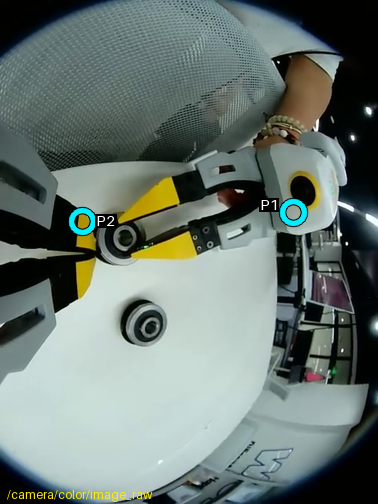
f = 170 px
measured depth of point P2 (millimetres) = 80
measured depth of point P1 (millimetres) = 98
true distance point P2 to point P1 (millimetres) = 140
